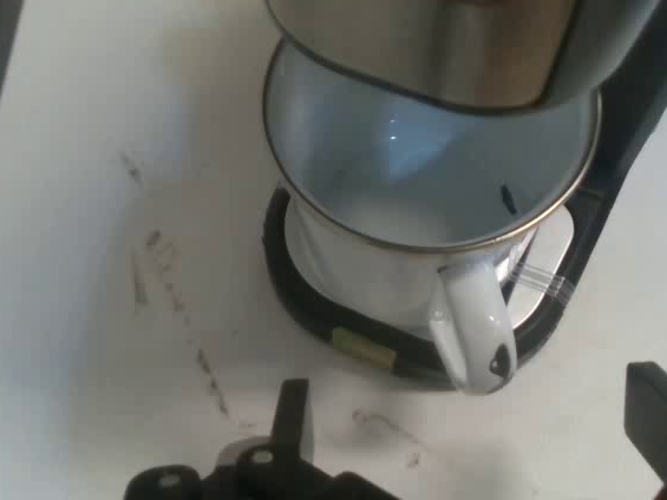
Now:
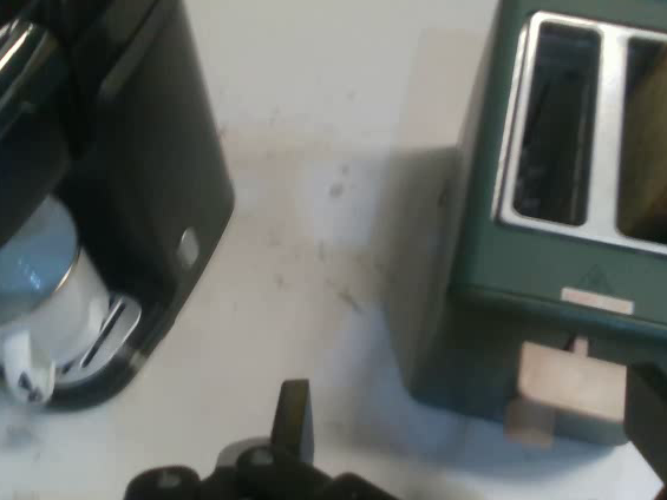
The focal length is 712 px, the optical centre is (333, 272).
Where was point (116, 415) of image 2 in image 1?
[533, 395]
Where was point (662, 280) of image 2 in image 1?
out of view
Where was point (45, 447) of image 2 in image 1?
[425, 448]
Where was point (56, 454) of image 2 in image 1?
[446, 461]
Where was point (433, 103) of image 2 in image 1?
out of view
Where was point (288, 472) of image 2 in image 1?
on the gripper
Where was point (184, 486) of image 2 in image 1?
on the gripper
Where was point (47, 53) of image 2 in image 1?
out of view
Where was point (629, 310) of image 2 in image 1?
out of view
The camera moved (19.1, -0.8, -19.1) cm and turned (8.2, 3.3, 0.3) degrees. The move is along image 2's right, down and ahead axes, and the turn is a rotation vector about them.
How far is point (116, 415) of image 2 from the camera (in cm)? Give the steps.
Same point in image 1: (533, 395)
Lens distortion: small
Without the rotation = (533, 395) rotated by (-8.2, -3.3, -0.3) degrees = (497, 500)
Shift in x = 497 − 116 = 381 px
Pixels from centre = 497 − 333 = 164 px
Depth = (focal length × move right − pixels from centre × move ahead) ÷ shift = (712 × 19.1 − 164 × (-19.1)) ÷ 381 = (13599.2 − (-3132.4)) ÷ 381 = 16731.6 ÷ 381 = 43.9 cm
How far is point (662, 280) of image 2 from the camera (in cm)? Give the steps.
Same point in image 1: out of view, so can't triangulate
Depth ≈ 32.0 cm
